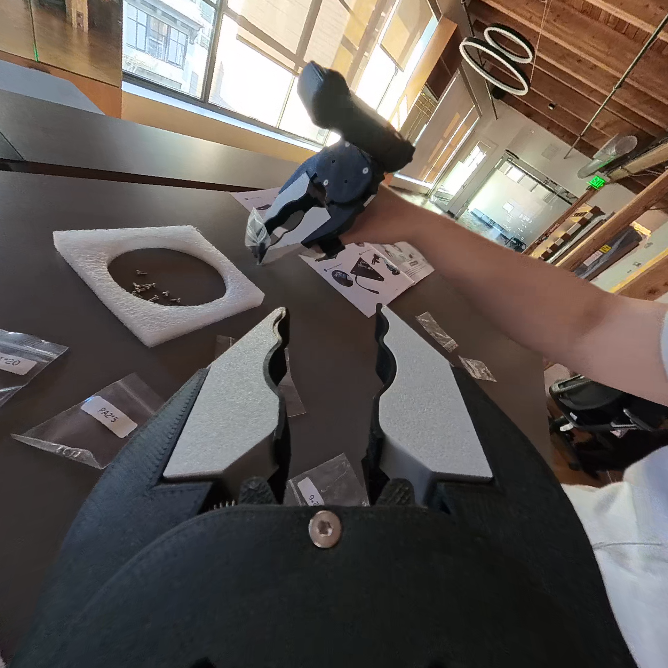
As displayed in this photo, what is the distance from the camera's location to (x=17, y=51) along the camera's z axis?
1.70 meters

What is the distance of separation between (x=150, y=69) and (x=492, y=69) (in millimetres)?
5117

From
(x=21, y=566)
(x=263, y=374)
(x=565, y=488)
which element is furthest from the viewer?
(x=565, y=488)

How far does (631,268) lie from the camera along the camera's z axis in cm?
471.8

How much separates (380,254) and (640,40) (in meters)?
5.98

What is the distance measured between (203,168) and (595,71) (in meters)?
6.76

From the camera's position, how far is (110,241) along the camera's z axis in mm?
232

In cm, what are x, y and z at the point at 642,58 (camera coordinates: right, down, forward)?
(399.9, -356.7, 363.0)

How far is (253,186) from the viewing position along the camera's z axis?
0.49 metres

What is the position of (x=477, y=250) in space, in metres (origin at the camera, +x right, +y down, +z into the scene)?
(0.164, -0.095, 0.319)

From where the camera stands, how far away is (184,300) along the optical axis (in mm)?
242

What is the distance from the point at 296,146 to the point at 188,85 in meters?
1.64

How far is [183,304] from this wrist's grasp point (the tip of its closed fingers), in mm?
154

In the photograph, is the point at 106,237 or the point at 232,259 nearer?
the point at 106,237

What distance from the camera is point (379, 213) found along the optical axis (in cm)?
31.2

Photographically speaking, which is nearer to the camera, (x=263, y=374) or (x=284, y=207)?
(x=263, y=374)

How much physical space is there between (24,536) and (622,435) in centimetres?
335.4

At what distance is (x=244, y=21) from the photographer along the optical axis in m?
2.98

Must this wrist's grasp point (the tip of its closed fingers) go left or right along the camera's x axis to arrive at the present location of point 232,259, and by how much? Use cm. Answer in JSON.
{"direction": "left", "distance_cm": 11.4}

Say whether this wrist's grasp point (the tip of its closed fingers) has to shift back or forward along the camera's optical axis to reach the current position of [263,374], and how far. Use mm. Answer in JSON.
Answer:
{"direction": "back", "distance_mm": 62}

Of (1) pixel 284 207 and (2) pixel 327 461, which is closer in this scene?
(2) pixel 327 461

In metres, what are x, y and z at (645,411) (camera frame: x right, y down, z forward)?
(2.224, 0.551, 2.003)

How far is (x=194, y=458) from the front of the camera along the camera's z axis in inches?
2.60

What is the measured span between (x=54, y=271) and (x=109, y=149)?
24.3cm

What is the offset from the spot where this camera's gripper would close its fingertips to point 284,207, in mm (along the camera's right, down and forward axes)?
(-54, -125, 158)

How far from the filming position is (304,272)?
14.75 inches

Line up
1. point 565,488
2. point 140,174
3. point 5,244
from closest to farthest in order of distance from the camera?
point 5,244 → point 565,488 → point 140,174
